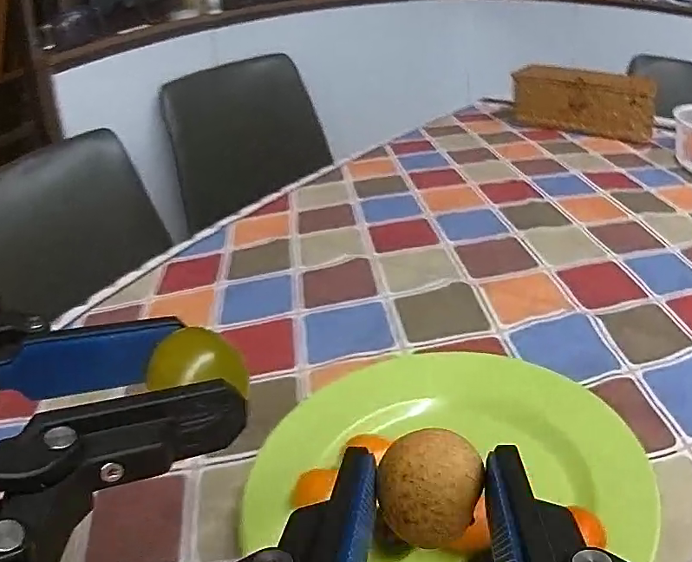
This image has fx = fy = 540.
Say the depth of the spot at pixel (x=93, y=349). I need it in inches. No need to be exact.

Around 5 in

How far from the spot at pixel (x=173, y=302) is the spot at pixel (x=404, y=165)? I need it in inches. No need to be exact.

Around 16 in

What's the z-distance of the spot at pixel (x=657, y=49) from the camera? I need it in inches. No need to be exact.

Around 58 in

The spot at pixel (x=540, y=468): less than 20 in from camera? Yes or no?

Yes

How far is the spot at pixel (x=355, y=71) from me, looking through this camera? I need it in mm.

Around 1464 mm

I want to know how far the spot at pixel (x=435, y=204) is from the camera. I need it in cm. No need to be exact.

Around 61 cm

